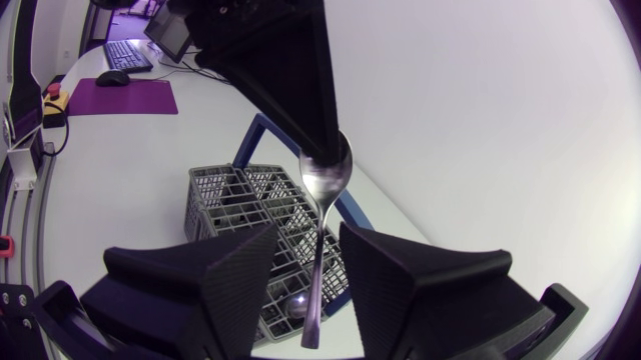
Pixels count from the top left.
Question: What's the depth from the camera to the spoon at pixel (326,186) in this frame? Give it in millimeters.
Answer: 126 mm

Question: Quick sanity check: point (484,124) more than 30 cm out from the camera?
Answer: yep

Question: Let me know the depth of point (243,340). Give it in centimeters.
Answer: 7.8 cm

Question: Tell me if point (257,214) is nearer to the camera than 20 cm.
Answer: nope

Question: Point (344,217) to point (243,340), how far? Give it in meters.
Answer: 0.119 m

